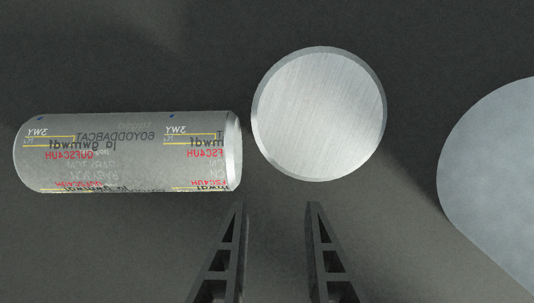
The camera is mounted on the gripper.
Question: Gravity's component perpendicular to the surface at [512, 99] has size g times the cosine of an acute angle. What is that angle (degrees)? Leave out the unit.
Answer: 89

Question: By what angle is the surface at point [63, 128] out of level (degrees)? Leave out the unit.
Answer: 49

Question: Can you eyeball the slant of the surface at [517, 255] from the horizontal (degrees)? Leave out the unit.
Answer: 89

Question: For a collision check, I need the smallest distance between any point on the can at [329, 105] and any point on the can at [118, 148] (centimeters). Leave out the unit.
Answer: 0.9

